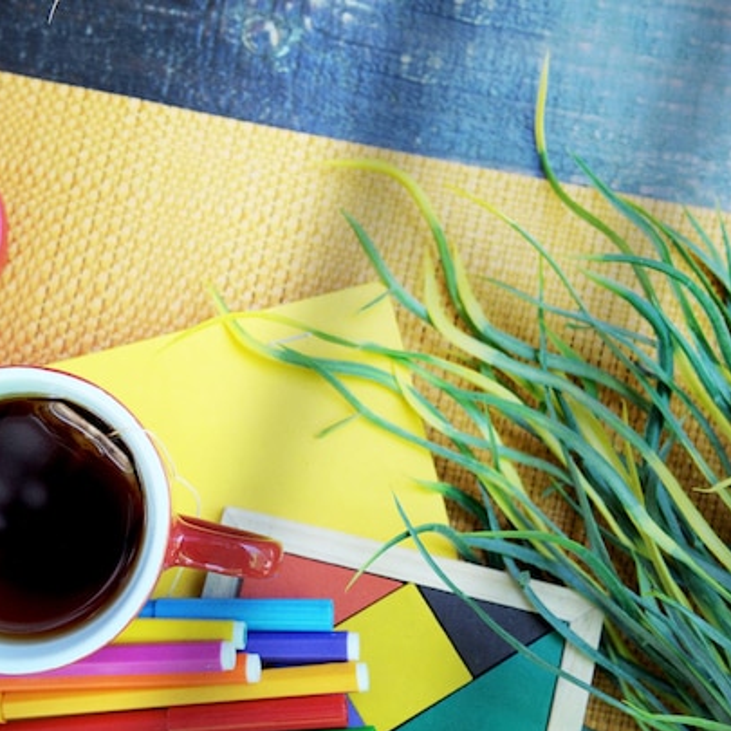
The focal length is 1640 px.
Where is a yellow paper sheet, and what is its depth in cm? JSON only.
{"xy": [269, 425], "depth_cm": 48.5}
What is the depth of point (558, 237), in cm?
49.6
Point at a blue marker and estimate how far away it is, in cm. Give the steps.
Pixel: (251, 612)
Edge pixels: (145, 607), (334, 616)
Apparent size = √((334 - 145)² + (616 - 607)²) = 189 px
Physical size ≈ 5.3 cm
Distance from the camera = focal length × physical size / apparent size = 1640 × 5.3 / 189 = 46.0 cm
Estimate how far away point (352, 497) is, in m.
0.48
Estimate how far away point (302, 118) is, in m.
0.50
